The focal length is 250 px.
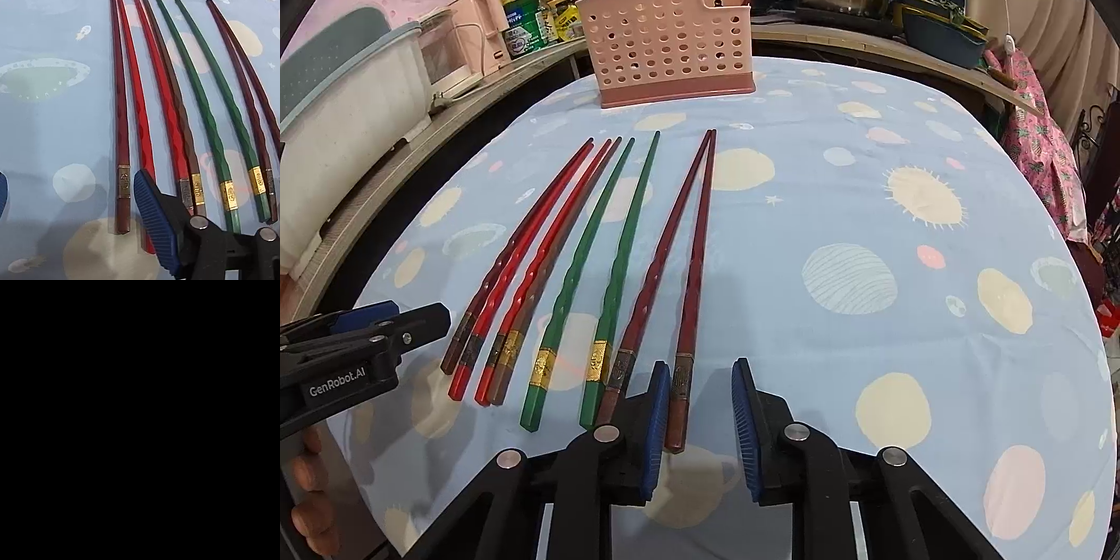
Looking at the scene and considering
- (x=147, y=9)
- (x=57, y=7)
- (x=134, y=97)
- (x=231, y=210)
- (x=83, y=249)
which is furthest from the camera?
(x=147, y=9)

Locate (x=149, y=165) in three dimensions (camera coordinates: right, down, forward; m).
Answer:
(0.006, 0.016, 0.156)

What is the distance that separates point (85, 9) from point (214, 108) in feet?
0.479

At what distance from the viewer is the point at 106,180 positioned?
0.488 feet

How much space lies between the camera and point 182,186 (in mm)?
155

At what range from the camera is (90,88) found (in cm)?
17.3

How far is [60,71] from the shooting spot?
0.173m

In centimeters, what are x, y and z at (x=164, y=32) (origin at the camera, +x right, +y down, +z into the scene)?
(2.6, -9.6, 21.8)

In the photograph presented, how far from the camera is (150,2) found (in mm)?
235

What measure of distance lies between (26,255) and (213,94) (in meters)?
0.176

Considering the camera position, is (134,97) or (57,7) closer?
(134,97)

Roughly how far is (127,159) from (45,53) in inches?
4.12

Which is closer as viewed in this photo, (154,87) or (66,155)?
(66,155)

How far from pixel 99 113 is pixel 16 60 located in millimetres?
78

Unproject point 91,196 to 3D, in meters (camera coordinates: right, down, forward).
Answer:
(-0.027, 0.034, 0.142)

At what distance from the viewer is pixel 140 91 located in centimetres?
17.9

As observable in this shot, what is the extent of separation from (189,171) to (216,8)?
204 millimetres

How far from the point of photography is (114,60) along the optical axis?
0.188 metres

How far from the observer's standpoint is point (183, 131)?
17.3 centimetres

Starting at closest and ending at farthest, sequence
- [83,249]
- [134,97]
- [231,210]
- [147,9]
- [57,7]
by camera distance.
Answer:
[83,249], [231,210], [134,97], [57,7], [147,9]

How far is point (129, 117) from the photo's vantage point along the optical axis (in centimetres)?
17.1

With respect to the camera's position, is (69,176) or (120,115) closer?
(69,176)
